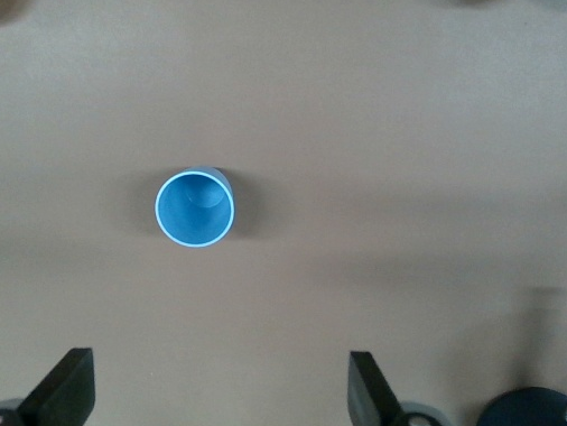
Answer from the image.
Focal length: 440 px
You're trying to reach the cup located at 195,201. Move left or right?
left
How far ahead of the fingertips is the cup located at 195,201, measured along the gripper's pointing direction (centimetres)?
37.2
